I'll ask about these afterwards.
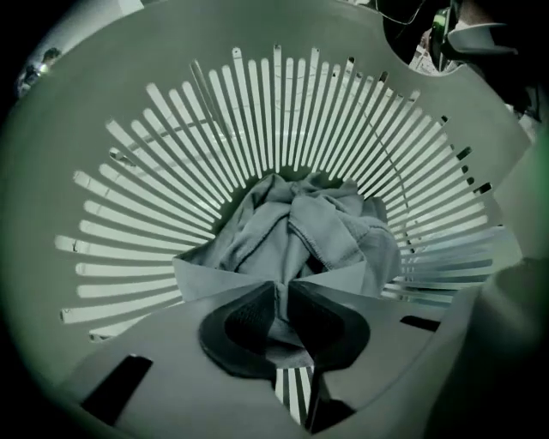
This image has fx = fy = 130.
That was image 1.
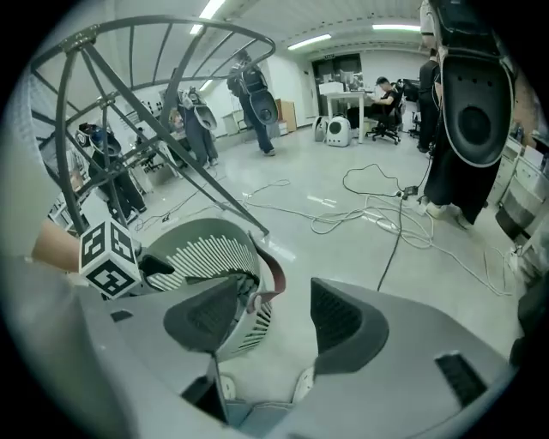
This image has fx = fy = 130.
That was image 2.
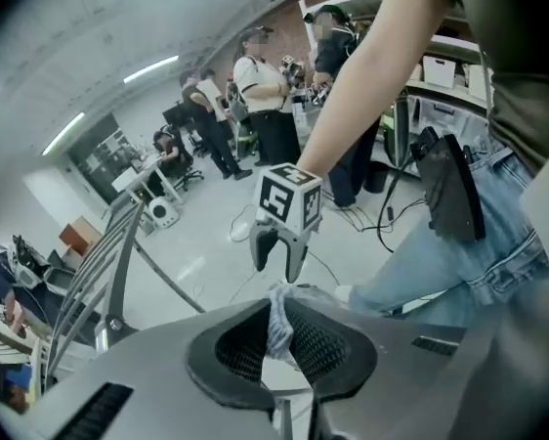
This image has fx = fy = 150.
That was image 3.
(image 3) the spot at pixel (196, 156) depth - 420 centimeters.
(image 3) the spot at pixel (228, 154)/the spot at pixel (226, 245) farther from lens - The spot at pixel (228, 154).
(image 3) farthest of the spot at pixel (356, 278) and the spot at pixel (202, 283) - The spot at pixel (202, 283).
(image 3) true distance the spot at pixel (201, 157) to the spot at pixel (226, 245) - 370 centimeters.
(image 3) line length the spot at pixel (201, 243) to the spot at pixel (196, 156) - 397 centimeters.
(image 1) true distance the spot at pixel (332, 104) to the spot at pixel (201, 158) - 17 centimeters.
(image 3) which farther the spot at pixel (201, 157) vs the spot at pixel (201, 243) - The spot at pixel (201, 157).
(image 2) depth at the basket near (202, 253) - 37 centimeters.
